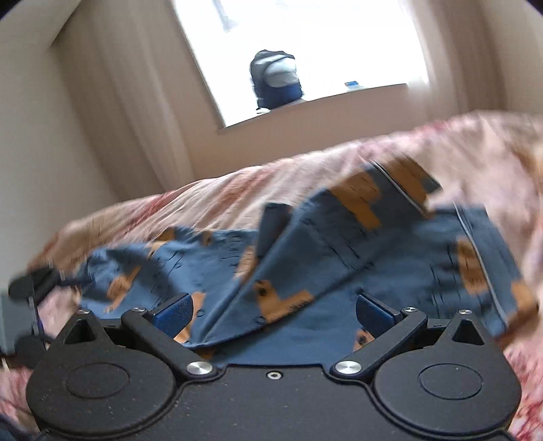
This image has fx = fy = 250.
the spot at x=265, y=311-the spot at x=455, y=321 closer to camera = the spot at x=455, y=321
Euclidean the spot at x=277, y=175–the spot at x=455, y=321 = 0.41 m
the spot at x=277, y=175 camera depth = 0.45 m
the spot at x=255, y=153 camera depth = 1.81 m
